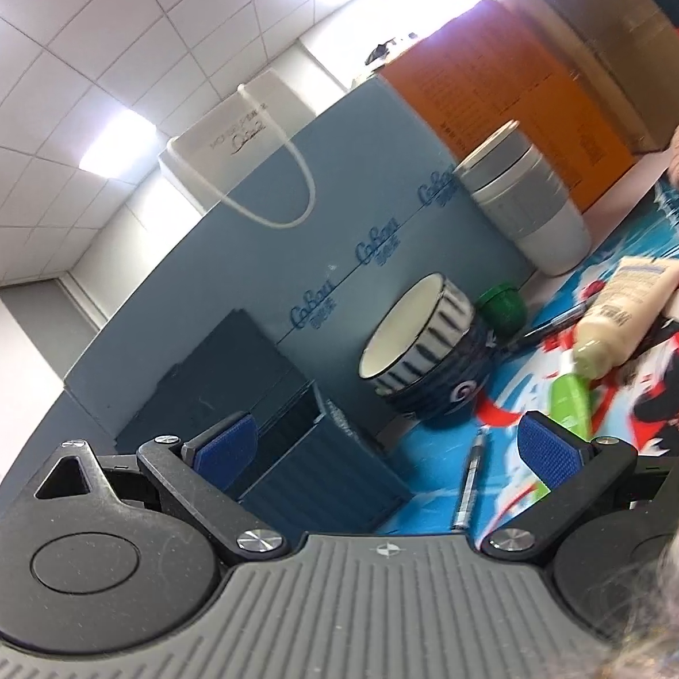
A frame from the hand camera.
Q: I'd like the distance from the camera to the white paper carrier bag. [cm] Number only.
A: 39.2
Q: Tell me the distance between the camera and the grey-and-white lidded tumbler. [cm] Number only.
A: 36.4
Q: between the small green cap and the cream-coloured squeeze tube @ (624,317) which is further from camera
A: small green cap
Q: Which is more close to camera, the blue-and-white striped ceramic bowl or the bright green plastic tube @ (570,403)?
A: bright green plastic tube
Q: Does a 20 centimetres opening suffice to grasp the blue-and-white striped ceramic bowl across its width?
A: yes
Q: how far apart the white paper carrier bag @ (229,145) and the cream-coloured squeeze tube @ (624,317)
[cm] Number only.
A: 38.5
